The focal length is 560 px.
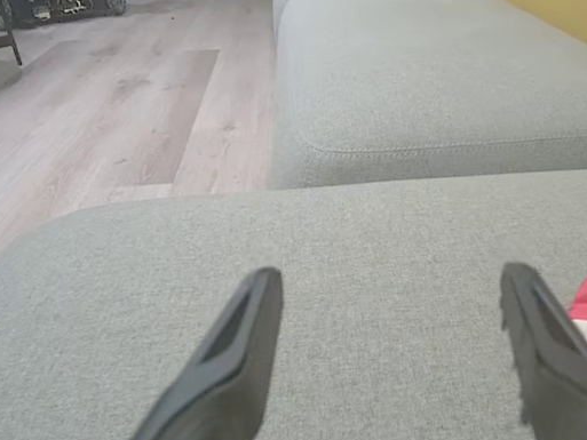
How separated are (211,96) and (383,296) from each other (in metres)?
1.678

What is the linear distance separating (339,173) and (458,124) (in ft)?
0.515

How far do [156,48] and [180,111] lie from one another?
2.808 feet

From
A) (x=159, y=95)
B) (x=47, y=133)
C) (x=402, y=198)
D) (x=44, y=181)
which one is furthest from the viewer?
(x=159, y=95)

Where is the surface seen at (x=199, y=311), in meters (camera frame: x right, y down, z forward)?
(-0.055, 0.055, 0.349)

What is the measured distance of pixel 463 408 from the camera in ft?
0.842

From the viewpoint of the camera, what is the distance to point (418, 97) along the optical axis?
703 millimetres

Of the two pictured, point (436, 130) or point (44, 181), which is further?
point (44, 181)

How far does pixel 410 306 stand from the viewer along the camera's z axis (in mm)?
323

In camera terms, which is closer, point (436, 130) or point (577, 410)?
point (577, 410)

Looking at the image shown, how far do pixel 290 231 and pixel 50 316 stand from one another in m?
0.164

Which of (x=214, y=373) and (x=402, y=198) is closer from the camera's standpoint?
(x=214, y=373)

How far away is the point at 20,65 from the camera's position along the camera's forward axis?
2378 millimetres

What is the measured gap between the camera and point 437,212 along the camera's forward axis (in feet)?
1.392

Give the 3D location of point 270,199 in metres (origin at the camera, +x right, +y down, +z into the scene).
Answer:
(-0.017, -0.017, 0.484)

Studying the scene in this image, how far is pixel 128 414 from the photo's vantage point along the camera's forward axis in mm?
288

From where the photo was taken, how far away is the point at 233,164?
1.445 metres

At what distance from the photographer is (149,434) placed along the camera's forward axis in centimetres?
7.5

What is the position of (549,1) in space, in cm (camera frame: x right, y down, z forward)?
(57.3, -49.5, 118.7)

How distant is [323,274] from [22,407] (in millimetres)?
178

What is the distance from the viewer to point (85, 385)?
0.312m

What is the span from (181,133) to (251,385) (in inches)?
63.96

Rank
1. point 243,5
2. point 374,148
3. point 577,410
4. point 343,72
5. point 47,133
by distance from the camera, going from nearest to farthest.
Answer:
1. point 577,410
2. point 374,148
3. point 343,72
4. point 47,133
5. point 243,5
